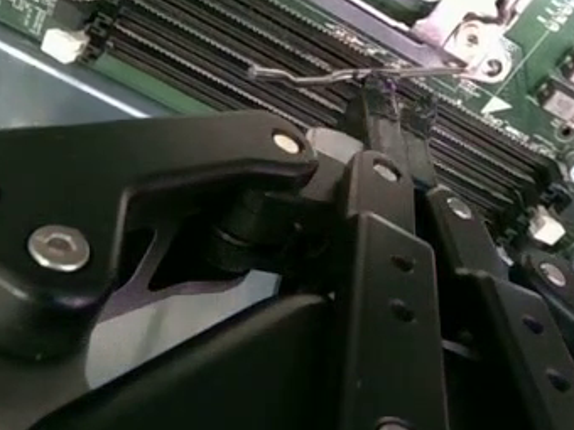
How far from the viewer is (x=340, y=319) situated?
0.265ft

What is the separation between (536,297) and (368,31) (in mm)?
104

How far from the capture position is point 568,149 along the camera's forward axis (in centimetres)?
19.8

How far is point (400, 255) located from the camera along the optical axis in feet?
0.306

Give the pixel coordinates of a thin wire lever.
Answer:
(335,76)

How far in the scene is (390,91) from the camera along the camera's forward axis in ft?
0.517

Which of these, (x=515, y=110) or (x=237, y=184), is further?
(x=515, y=110)

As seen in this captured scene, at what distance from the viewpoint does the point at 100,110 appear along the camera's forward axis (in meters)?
0.194

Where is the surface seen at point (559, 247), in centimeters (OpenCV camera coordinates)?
(9.2, 1.1, 22.1)

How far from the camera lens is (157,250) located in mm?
98

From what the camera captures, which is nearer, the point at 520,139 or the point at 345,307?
the point at 345,307

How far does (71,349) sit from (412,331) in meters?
0.038

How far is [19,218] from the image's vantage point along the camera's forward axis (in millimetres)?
74

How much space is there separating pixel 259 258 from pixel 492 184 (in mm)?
118

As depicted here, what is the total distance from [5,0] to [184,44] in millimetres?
52

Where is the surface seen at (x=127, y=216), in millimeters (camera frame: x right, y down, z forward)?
(-20, 0, 84)

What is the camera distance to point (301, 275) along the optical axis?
0.365 ft

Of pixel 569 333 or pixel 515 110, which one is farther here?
pixel 515 110
